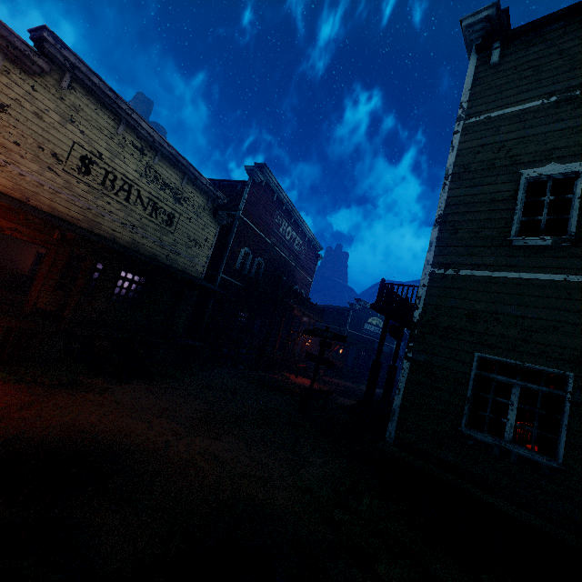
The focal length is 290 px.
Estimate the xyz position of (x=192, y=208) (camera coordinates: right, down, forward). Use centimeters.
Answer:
(-492, -411, 1452)

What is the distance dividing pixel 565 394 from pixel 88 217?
13564mm

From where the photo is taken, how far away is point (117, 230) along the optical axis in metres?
11.3

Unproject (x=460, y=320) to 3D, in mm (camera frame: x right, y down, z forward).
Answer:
(3563, 621, 6113)

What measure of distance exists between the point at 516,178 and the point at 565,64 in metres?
2.71

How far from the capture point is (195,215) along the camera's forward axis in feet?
48.7

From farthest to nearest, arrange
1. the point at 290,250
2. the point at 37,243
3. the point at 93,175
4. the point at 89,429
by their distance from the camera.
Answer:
the point at 290,250 > the point at 93,175 > the point at 37,243 > the point at 89,429

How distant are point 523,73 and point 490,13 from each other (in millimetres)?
2125

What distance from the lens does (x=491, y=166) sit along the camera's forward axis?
662 centimetres

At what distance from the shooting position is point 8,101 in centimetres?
789

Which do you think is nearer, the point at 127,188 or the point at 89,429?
the point at 89,429

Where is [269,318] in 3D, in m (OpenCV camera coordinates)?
(-1.83, 2.37, 24.91)

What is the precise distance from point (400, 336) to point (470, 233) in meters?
7.13

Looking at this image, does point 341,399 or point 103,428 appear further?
point 341,399

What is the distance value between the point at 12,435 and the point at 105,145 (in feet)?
31.6

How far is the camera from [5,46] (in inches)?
295

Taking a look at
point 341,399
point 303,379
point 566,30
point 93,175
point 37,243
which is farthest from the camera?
point 303,379

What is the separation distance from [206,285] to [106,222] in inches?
186

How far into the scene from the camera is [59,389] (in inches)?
267

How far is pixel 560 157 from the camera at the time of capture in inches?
230

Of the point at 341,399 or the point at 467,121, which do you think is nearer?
the point at 467,121

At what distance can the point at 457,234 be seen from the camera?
6672mm

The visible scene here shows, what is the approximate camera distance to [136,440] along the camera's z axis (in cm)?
549
